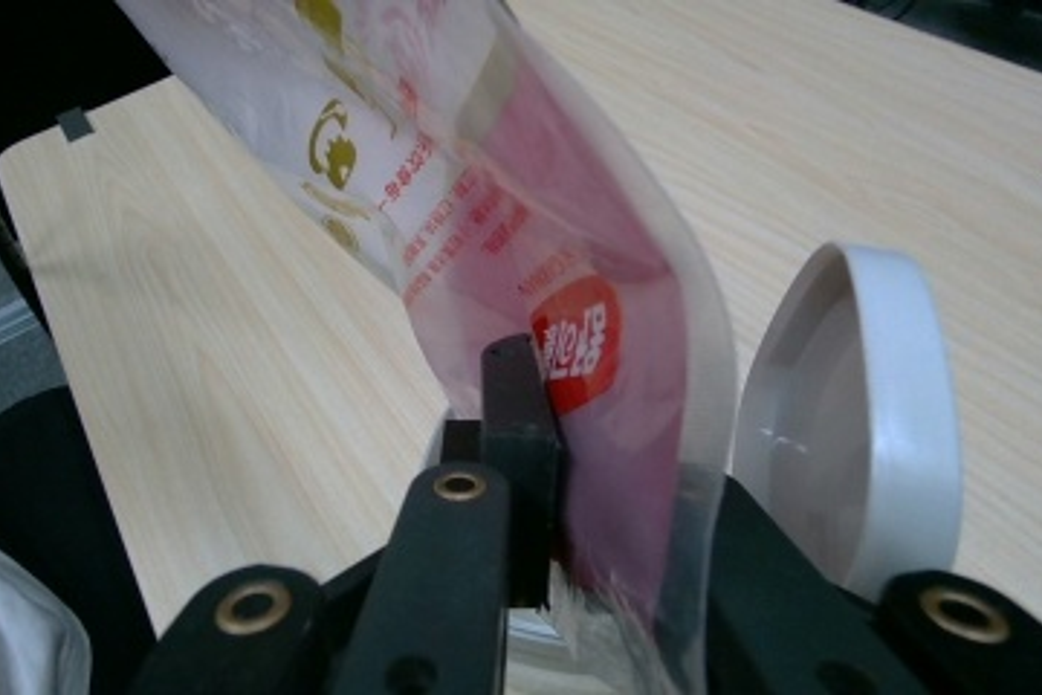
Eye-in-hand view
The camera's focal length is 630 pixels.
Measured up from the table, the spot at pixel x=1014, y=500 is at 0.0 cm.
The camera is 26.5 cm above the table.
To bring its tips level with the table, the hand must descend 17.0 cm.
